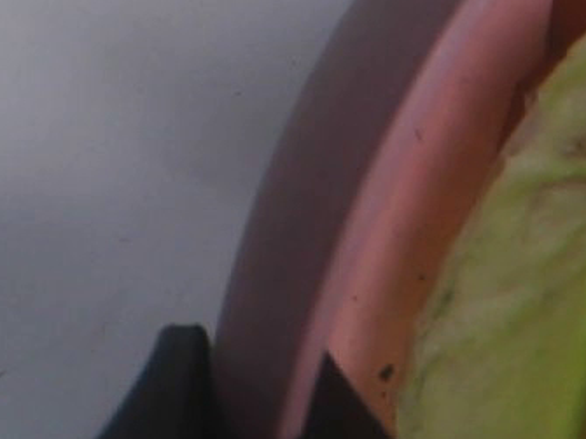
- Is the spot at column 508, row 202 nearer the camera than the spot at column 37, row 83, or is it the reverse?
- The spot at column 508, row 202.
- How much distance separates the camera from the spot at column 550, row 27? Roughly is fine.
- 123 mm.
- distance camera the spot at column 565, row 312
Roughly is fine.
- 129 mm.
